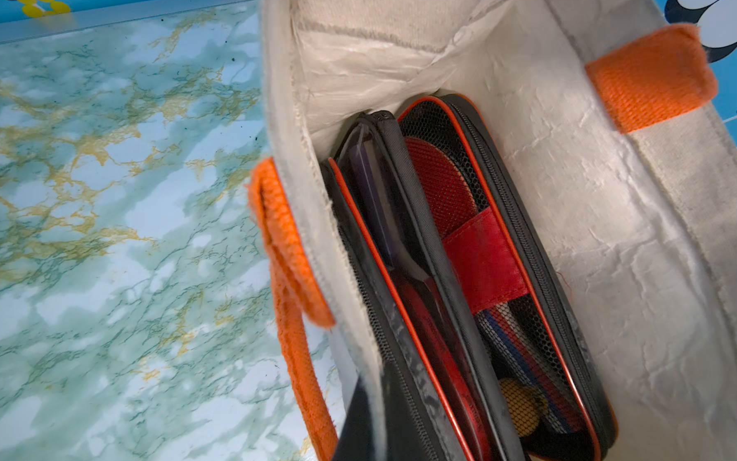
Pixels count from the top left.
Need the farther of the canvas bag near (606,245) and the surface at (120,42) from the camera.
the surface at (120,42)
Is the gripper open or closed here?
Can't tell; no gripper is clearly visible
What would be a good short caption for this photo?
Zippered pouches inside an open bag
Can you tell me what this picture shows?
A pale fabric bag with orange straps stands open on a marble-patterned surface, with black zippered mesh and clear pouches trimmed in orange inside it.
